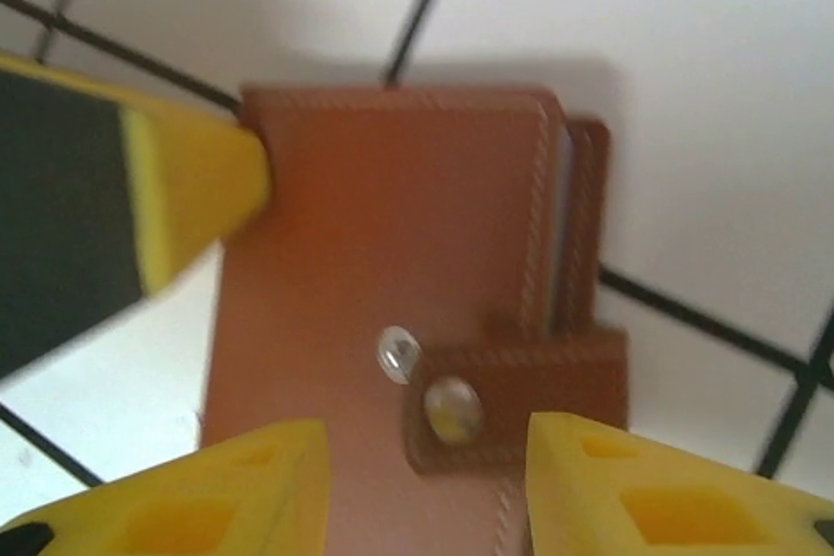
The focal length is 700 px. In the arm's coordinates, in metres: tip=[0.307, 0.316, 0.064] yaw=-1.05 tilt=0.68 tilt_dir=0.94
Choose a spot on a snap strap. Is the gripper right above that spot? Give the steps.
Snap strap: at (528, 390)
Going straight down, the gripper lands at: (478, 417)
Offset right in the image ≈ 0.008 m
Offset up in the image ≈ 0.004 m
Image right, in the arm's axes = (cos(yaw), sin(yaw)) = (cos(-1.05), sin(-1.05)) = (0.498, -0.867)
Image up, in the arm's axes = (-sin(yaw), cos(yaw)) = (0.867, 0.498)
Move = offset right * image right + offset up * image up = 0.008 * (0.498, -0.867) + 0.004 * (0.867, 0.498) = (0.007, -0.005) m
Target = tip + move = (0.307, 0.316) + (0.007, -0.005) = (0.314, 0.311) m
Length of the move = sqrt(0.007^2 + (-0.005)^2) = 0.009 m
Lined up (within 0.02 m)? 0.009 < 0.02, so yes
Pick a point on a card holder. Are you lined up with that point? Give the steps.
Card holder: at (378, 222)
Going straight down, the gripper lands at: (478, 417)
Offset right in the image ≈ -0.021 m
Offset up in the image ≈ 0.035 m
Image right, in the arm's axes = (cos(yaw), sin(yaw)) = (cos(-1.05), sin(-1.05)) = (0.498, -0.867)
Image up, in the arm's axes = (-sin(yaw), cos(yaw)) = (0.867, 0.498)
Move = offset right * image right + offset up * image up = -0.021 * (0.498, -0.867) + 0.035 * (0.867, 0.498) = (0.020, 0.036) m
Target = tip + move = (0.307, 0.316) + (0.020, 0.036) = (0.327, 0.352) m
Length of the move = sqrt(0.020^2 + 0.036^2) = 0.041 m
Lined up (within 0.02 m)? 0.041 >= 0.02, so no
